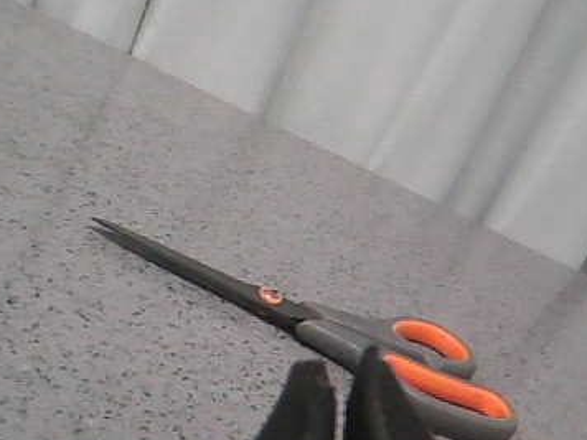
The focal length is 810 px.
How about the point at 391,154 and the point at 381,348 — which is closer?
the point at 381,348

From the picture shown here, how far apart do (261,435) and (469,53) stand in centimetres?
52.4

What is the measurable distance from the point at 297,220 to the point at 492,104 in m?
0.22

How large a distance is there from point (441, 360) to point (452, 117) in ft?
0.91

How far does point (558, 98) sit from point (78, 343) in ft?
1.48

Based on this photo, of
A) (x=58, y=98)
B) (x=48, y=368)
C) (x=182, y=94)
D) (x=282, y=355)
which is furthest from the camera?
(x=182, y=94)

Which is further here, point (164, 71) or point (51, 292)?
point (164, 71)

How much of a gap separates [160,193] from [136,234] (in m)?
0.07

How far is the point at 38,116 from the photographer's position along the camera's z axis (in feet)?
1.40

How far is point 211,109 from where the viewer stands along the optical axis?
1.877 ft

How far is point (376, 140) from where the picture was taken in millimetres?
619

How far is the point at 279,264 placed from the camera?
40.6cm

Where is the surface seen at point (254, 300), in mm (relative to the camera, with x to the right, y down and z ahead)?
(-16, 34, 345)

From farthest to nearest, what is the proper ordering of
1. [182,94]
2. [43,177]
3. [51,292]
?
[182,94] → [43,177] → [51,292]

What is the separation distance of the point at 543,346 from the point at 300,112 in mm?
259

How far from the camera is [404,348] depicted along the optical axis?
365 millimetres

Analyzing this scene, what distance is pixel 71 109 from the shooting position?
0.45 metres

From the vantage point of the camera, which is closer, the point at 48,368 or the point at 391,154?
the point at 48,368

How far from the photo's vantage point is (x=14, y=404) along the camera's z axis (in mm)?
240

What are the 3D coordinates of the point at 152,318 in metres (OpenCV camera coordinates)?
(-0.052, 0.037, 0.310)

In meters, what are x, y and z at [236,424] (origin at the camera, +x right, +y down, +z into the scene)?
(-0.019, 0.069, 0.278)

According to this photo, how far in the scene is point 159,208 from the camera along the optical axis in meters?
0.40

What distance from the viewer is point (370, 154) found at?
2.045 feet
